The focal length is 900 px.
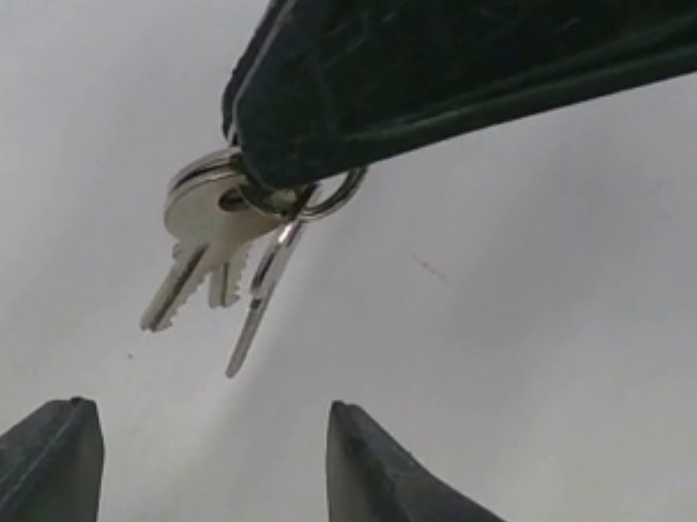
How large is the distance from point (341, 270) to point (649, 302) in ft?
0.43

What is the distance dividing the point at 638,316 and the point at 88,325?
0.703ft

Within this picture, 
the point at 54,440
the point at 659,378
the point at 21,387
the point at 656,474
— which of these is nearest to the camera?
the point at 54,440

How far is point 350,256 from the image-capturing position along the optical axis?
0.33 meters

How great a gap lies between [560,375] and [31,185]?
200mm

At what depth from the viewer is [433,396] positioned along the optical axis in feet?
1.02

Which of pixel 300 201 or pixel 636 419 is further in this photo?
pixel 636 419

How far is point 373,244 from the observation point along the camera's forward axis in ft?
1.12

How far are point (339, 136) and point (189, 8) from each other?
29.0cm

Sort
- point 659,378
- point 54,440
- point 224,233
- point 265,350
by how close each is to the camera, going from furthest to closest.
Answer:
point 659,378, point 265,350, point 224,233, point 54,440

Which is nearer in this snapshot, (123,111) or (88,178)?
(88,178)

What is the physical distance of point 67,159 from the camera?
0.31 metres

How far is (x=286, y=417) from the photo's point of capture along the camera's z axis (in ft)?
0.93

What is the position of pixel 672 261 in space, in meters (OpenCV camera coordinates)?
(0.133, 0.001, 0.394)

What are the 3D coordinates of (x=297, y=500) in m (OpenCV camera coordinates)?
(-0.016, 0.073, 0.269)

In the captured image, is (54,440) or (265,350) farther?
(265,350)

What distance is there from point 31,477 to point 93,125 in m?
0.24

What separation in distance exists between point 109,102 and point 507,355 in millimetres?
175

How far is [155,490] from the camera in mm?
255

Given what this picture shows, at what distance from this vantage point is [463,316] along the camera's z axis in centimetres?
33.6

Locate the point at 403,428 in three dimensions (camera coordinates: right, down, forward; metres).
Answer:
(0.017, 0.055, 0.298)

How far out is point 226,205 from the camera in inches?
5.22

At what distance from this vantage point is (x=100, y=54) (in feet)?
1.15
